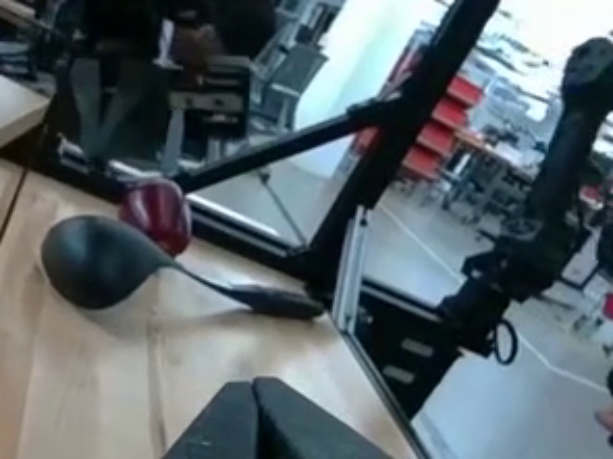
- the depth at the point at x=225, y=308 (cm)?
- Roughly 59.4 centimeters from the viewpoint.
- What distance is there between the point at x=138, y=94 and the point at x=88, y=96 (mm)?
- Best guess: 32 millimeters.
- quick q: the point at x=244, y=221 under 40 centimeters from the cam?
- Nope.
